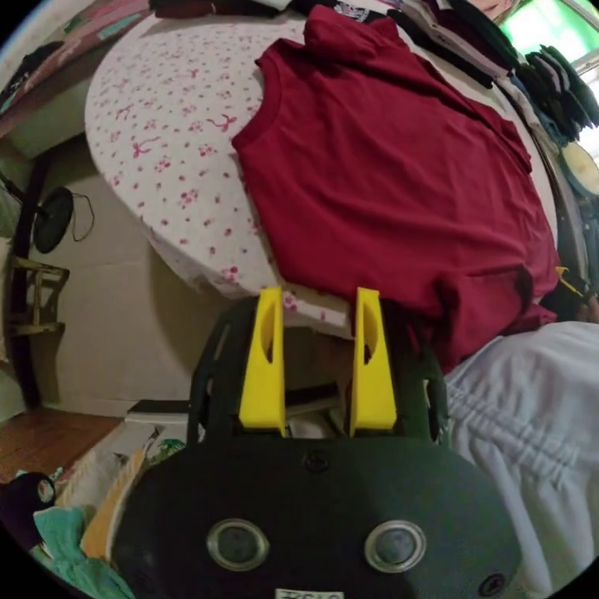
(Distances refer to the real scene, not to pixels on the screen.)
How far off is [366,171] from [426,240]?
0.361ft

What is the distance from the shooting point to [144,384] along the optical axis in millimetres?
970

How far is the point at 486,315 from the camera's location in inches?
7.87

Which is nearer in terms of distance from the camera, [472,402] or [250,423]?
[250,423]

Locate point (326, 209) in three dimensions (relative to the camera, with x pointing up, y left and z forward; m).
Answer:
(0.091, -0.026, 0.211)

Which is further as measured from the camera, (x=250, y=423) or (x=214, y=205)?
(x=214, y=205)

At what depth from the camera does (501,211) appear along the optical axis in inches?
10.56

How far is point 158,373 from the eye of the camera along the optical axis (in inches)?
38.69

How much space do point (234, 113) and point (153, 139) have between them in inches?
4.03

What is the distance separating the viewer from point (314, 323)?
0.701ft

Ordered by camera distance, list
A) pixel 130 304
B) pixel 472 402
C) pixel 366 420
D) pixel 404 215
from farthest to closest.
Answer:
pixel 130 304, pixel 404 215, pixel 472 402, pixel 366 420

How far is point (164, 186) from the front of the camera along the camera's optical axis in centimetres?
18.9

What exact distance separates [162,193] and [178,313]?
0.941m

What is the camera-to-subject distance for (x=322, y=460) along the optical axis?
0.048 metres

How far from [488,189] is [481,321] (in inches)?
10.40

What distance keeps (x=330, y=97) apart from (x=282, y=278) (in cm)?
25.5

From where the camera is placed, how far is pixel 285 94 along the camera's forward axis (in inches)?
8.18

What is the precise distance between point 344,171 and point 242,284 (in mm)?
164

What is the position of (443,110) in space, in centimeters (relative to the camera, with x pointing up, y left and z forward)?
(36.1, -26.7, 26.4)

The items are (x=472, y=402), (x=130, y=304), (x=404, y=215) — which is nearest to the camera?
(x=472, y=402)

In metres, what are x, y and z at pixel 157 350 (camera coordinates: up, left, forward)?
(-0.259, 0.721, 0.979)

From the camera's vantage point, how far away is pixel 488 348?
20.7 centimetres

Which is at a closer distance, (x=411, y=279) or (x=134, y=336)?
(x=411, y=279)
